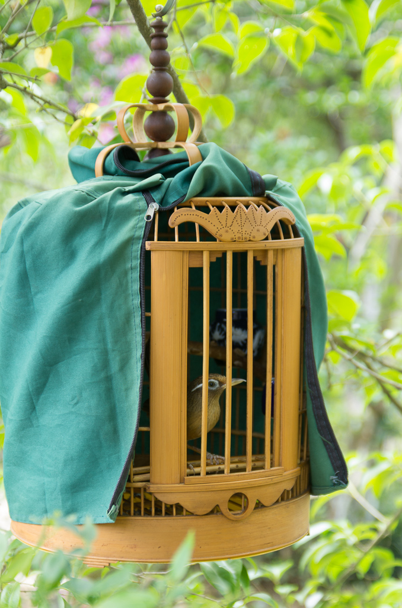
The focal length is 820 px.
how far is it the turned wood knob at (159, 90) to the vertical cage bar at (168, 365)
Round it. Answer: About 36 cm
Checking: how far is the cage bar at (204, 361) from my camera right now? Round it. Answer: About 89 cm
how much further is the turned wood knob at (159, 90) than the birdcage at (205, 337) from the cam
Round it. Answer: About 14 cm
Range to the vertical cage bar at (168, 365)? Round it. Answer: About 88 cm
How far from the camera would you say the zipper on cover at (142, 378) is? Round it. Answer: About 86 cm
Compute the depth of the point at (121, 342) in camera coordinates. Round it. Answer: About 87 cm
